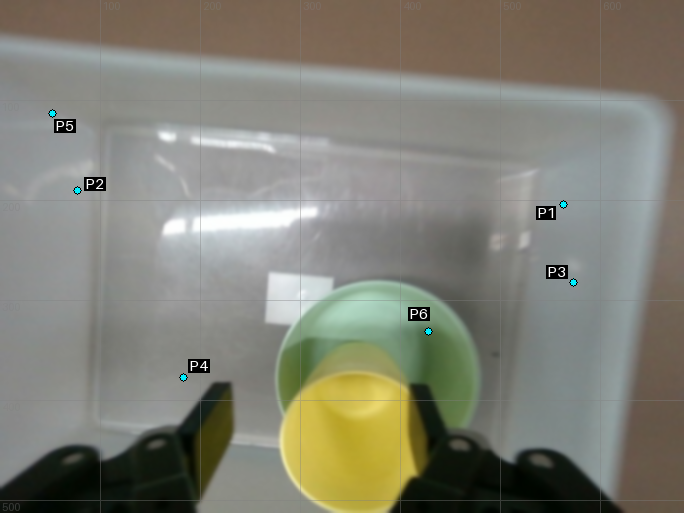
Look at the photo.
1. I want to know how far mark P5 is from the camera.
23.3 cm
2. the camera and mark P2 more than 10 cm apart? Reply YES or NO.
YES
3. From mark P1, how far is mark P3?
4.9 cm
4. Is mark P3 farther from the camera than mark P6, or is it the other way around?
Mark P6
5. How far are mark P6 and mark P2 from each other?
24.8 cm
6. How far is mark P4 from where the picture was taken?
29.4 cm
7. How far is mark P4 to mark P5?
18.5 cm
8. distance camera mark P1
24.9 cm
